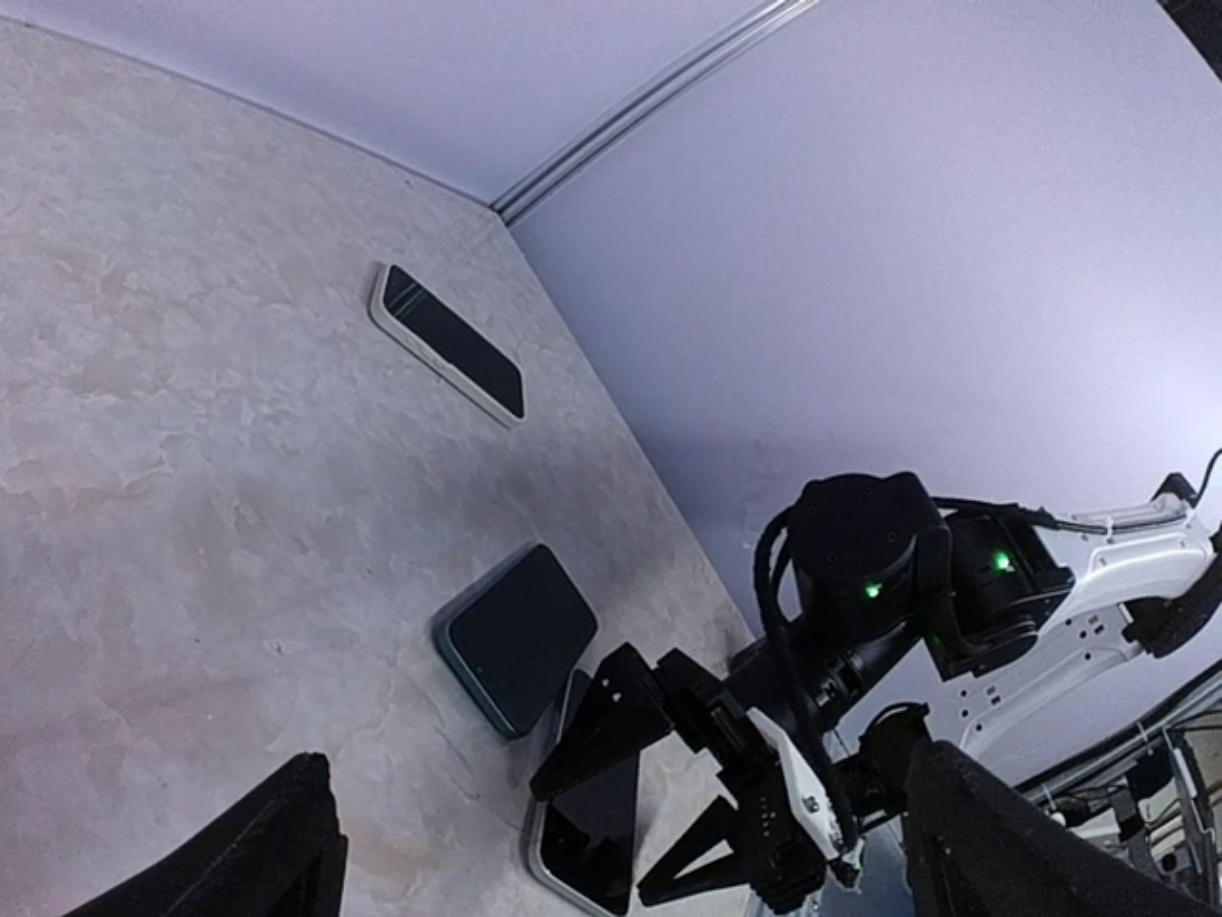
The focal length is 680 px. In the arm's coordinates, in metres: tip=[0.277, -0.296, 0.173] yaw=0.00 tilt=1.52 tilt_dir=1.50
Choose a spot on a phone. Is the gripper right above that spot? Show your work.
Phone: at (405, 310)
Where the gripper would land: (203, 916)
Gap right in the image ≈ -0.053 m (measured parallel to the ground, though from here the point appears right of the landing spot)
Gap up in the image ≈ 0.387 m
Image right, in the arm's axes = (cos(yaw), sin(yaw)) = (cos(0.00), sin(0.00)) = (1.000, 0.000)
Image up, in the arm's axes = (-sin(yaw), cos(yaw)) = (0.000, 1.000)
Move = gap right × image right + gap up × image up = -0.053 × (1.000, 0.000) + 0.387 × (0.000, 1.000) = (-0.053, 0.387) m
Target = tip + move = (0.277, -0.296) + (-0.053, 0.387) = (0.224, 0.091) m
Distance to move = √((-0.053)² + 0.387²) = 0.391 m
Lined up (within 0.02 m)? 0.391 ≥ 0.02, so no
